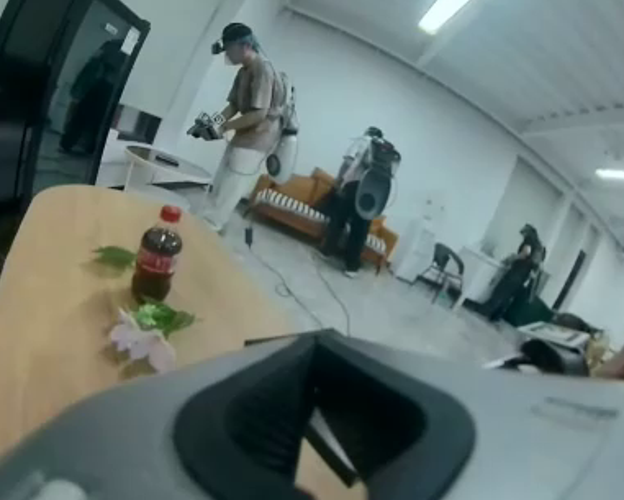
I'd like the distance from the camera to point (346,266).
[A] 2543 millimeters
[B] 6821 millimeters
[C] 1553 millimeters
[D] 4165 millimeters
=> A
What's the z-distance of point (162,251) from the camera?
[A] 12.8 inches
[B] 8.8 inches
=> A
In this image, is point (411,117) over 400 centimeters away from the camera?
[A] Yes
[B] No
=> B
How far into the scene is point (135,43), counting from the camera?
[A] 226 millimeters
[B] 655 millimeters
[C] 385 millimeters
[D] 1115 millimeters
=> B
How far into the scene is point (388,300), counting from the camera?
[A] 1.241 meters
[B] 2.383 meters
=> B
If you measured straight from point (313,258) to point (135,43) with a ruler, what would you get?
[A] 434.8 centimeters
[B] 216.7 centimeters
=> B
